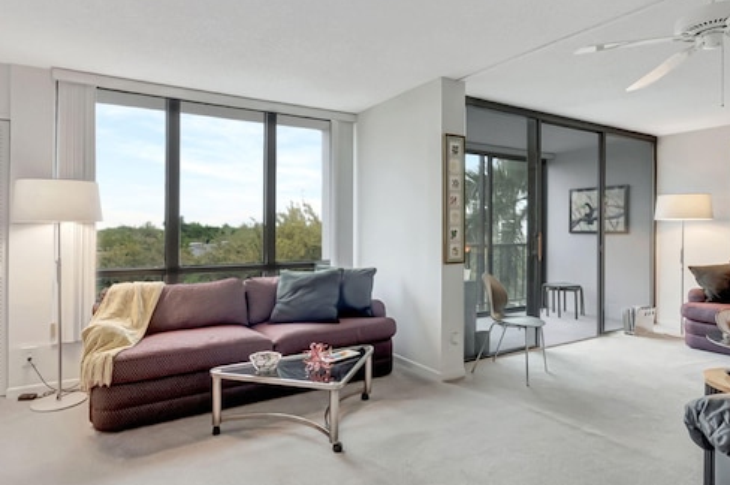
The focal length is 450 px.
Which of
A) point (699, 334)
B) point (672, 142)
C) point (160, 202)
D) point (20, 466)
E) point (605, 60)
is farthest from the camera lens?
point (672, 142)

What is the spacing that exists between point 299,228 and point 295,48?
2.01 meters

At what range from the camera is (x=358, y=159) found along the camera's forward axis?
16.1ft

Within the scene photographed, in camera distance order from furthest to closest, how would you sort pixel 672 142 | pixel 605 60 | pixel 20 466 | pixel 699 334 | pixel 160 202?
pixel 672 142, pixel 699 334, pixel 160 202, pixel 605 60, pixel 20 466

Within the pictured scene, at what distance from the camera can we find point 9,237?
3.37 meters

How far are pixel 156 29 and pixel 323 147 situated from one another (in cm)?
229

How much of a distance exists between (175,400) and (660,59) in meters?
4.11

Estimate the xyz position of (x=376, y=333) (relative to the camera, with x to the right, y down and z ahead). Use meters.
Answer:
(0.09, 0.77, 3.85)

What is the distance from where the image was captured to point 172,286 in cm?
363

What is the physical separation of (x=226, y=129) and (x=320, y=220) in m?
1.32

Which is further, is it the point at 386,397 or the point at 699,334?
the point at 699,334

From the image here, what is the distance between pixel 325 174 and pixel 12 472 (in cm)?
348

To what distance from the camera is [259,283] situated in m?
4.01

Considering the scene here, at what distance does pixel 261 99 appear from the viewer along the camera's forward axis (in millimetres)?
4309

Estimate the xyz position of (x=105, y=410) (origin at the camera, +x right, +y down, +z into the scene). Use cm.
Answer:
(-160, 104, 276)

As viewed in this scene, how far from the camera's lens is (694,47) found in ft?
7.31

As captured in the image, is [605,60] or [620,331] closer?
[605,60]

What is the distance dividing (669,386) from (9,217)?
5.34 metres

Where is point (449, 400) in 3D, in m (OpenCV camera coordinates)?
(0.62, 1.17, 3.39)

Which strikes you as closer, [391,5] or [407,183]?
[391,5]

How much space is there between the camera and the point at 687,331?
509 centimetres

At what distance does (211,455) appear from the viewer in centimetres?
252

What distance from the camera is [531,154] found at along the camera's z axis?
485 centimetres
